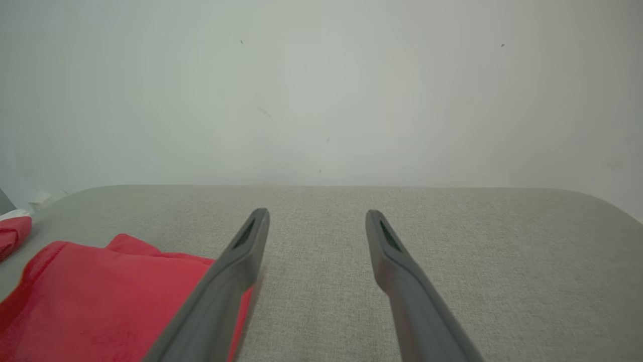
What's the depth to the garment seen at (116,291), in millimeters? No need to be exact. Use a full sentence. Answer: The garment seen at (116,291) has a depth from the camera of 197 mm.
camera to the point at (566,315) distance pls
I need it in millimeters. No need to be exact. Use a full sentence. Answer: The point at (566,315) is at a depth of 202 mm.
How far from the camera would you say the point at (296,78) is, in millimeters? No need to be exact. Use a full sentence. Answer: The camera is separated from the point at (296,78) by 579 mm.
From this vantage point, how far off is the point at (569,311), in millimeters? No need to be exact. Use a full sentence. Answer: The distance from the camera to the point at (569,311) is 205 mm.
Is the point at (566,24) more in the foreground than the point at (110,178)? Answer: Yep.
